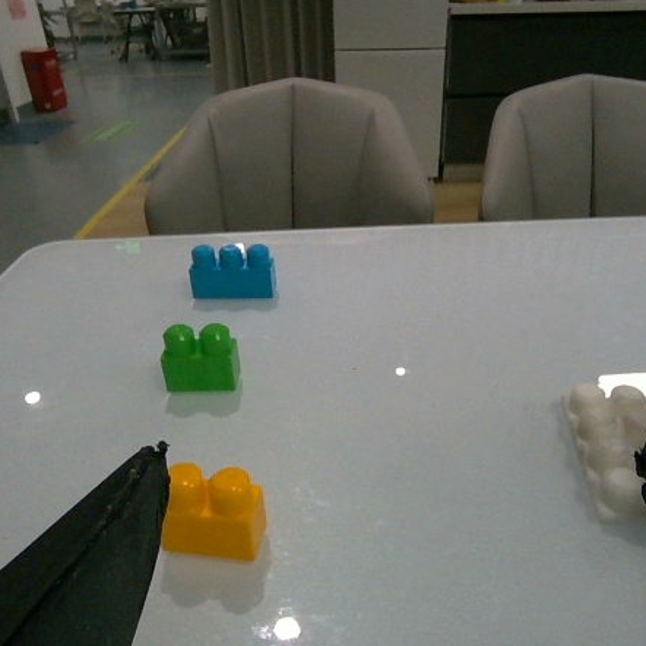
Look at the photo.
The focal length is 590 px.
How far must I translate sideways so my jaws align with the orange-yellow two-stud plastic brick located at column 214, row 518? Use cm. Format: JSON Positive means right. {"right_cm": -8.5}
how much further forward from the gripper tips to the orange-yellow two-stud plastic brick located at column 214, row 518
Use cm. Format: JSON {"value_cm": 17.4}
